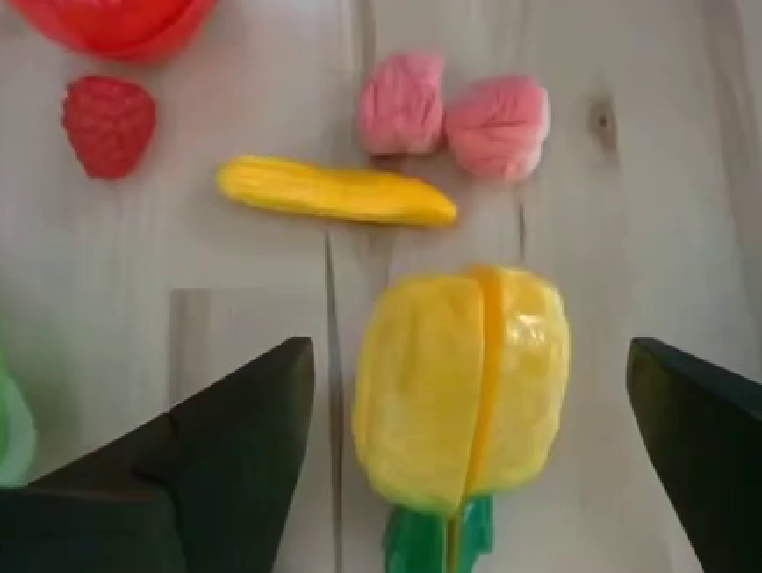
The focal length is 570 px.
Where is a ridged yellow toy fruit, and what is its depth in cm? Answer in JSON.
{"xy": [464, 348], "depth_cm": 12.2}
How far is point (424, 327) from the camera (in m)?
0.124
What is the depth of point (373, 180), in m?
0.155
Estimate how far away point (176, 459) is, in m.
0.061
